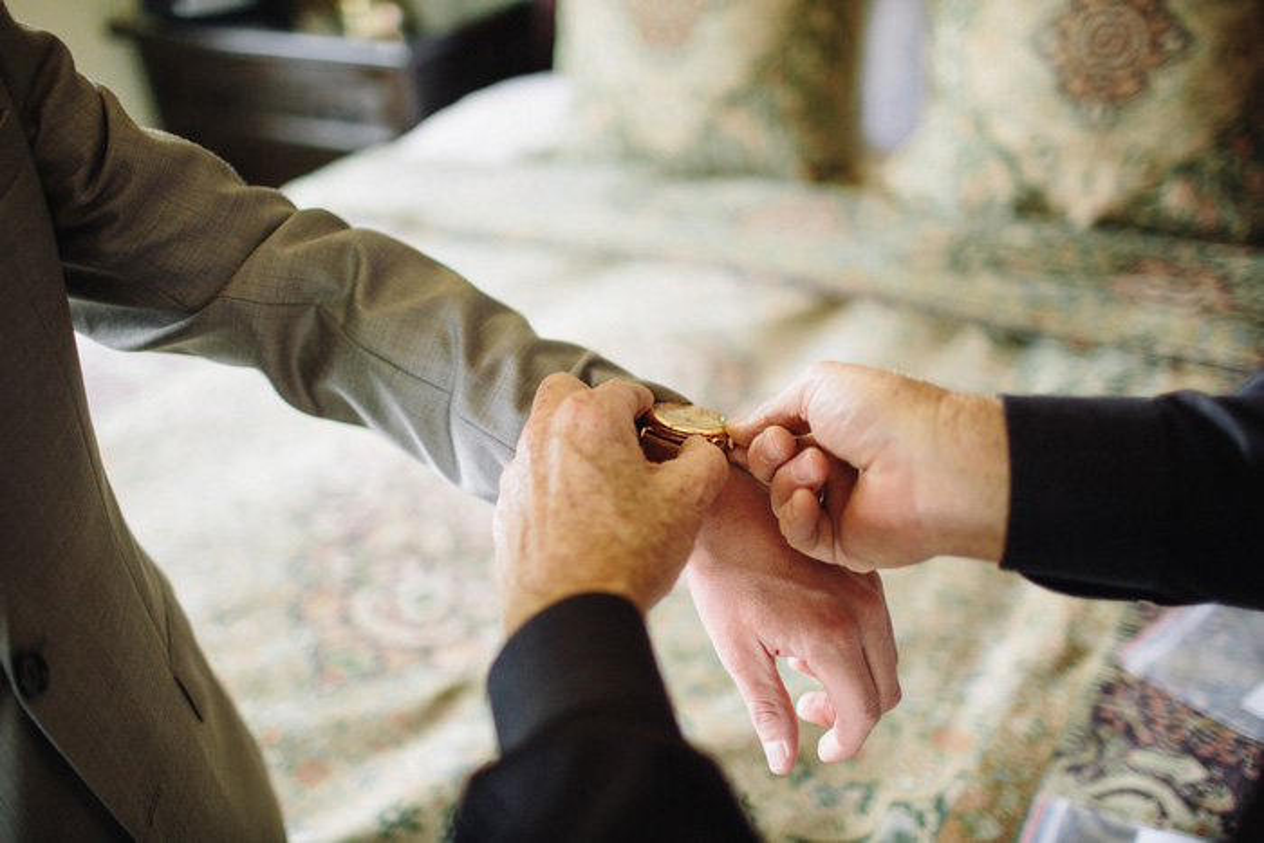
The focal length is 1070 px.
Q: What's the depth to the black sleeve cuff at pixel [576, 670]? [mm]
A: About 591 millimeters.
